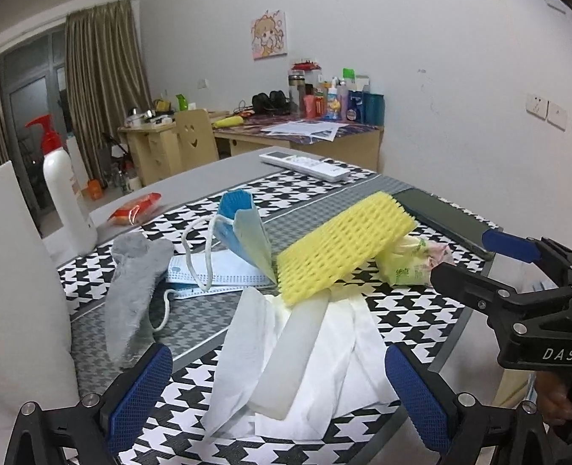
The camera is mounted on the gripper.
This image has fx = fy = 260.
Order the white remote seen at (303, 164) and the point seen at (297, 355) by distance to the camera: which is closest?
point seen at (297, 355)
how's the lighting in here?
bright and fairly even
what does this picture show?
a round table with a black and white patterned cloth holds a jumble of soft, crumpled items and packets, with dark gripper parts and blue pads in the foreground.
How far does the grey fuzzy sock seen at (132, 287) lie from the point of view of this shot in cm? No need to be exact. Number only.
19
what is distance of pixel (287, 226) to the camera
In cm, please. No need to be exact. Number only.
30
Which sits closer to the camera, the red snack packet seen at (133, 209) or the white pump bottle seen at (63, 190), in this frame?
white pump bottle
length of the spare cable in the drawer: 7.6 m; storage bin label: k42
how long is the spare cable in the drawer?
7.6 m
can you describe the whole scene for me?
it's an indoor room with pale walls, where a round table with a patterned cloth is covered in cloth-like pieces, packets and a white bottle with a red pump. behind it there's a cluttered desk, a chair and a long curtain by a window or glass door. black robot-like parts with blue pads reach in from the edges.
